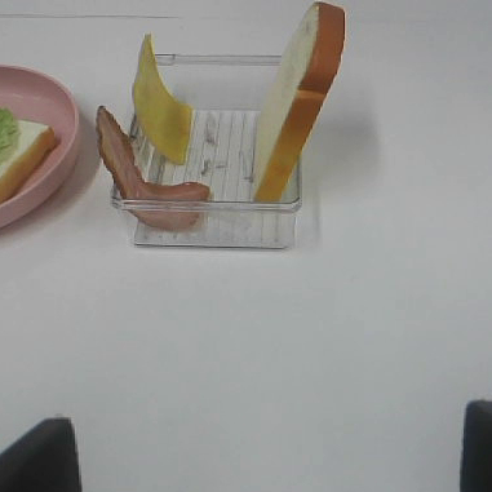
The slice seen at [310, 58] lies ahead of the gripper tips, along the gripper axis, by 0.34 meters.
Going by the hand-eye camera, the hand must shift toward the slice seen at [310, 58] up.
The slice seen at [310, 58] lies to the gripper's right.
